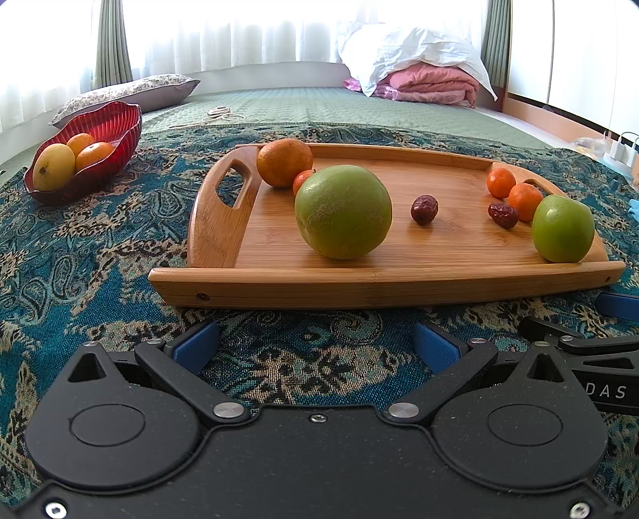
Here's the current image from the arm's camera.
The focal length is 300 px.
required jaw opening for the big green apple @ x=342, y=204:
5.6 centimeters.
the pillow @ x=380, y=49 z-depth:
108.8 centimeters.
estimated depth of the wooden tray:
19.1 centimeters.
